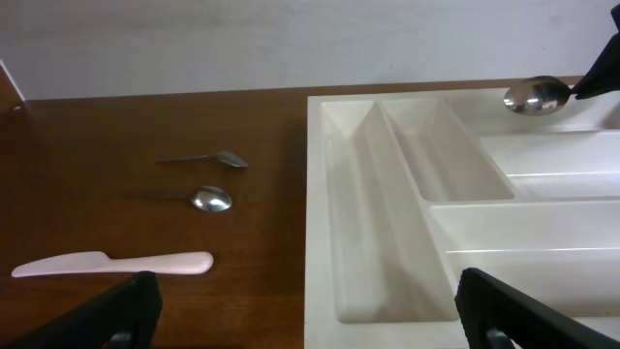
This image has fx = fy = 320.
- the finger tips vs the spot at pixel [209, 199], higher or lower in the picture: lower
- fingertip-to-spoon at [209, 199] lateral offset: 105 mm left
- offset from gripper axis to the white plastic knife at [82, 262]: 204 mm left, 121 mm down
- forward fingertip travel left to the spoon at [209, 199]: 212 mm
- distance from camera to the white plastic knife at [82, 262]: 279 mm
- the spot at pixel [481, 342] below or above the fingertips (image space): below
